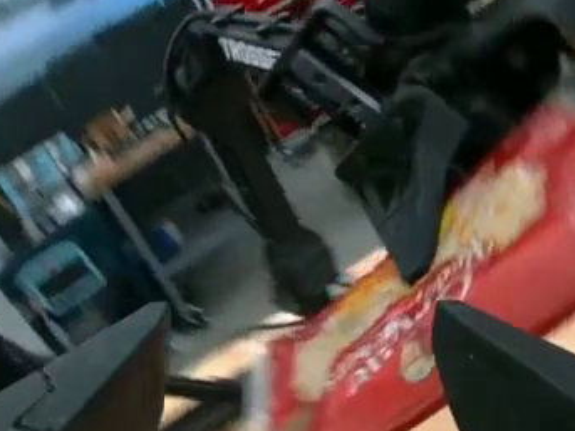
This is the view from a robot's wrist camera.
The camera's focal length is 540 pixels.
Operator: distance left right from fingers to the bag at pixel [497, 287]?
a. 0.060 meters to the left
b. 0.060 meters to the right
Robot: b
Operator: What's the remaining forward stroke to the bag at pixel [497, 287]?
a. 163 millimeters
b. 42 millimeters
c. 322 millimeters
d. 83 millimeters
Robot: b
